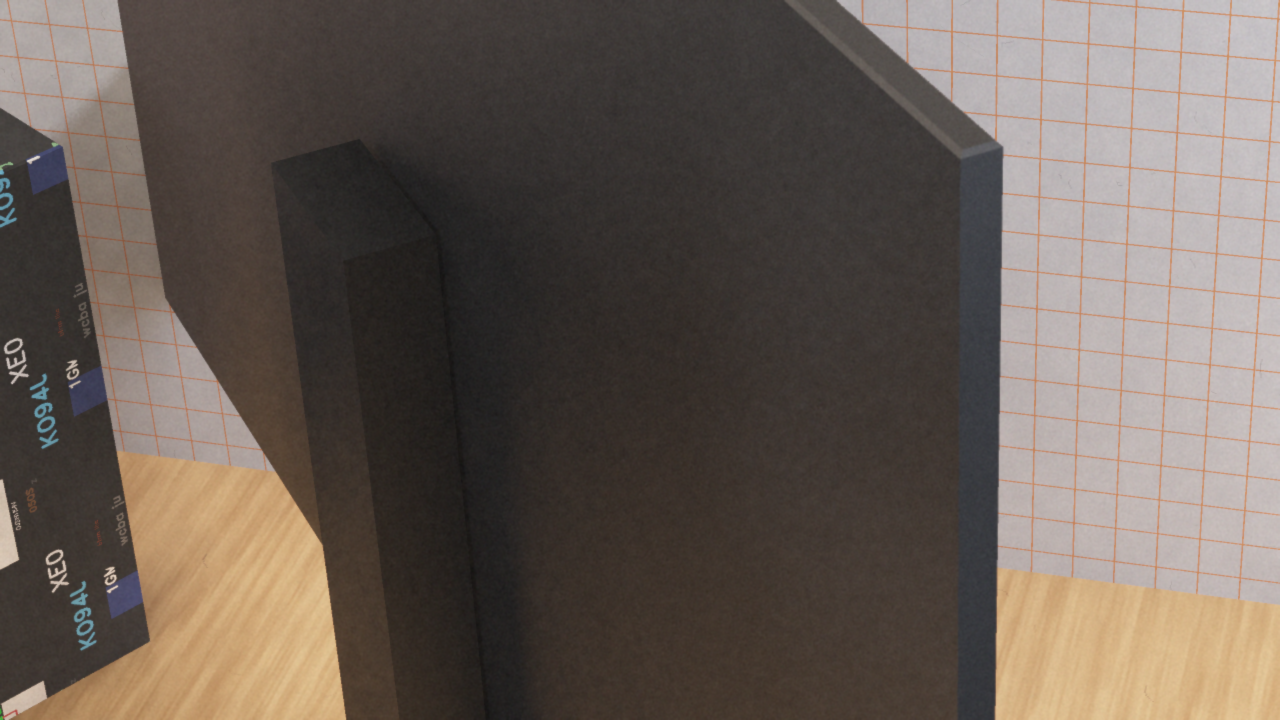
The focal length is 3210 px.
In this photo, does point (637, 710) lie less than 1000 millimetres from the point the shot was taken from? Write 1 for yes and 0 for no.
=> 1
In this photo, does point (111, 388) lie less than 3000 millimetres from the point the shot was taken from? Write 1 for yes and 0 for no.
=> 1
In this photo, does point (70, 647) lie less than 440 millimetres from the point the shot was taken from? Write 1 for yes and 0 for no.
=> 0
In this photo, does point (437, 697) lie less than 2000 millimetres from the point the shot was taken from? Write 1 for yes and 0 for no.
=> 1
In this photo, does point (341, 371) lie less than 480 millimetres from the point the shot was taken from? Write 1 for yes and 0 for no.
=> 0
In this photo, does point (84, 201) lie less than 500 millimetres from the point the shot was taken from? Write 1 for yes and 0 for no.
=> 0
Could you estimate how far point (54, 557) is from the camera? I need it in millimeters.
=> 1080
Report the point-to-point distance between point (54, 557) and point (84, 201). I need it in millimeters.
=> 148
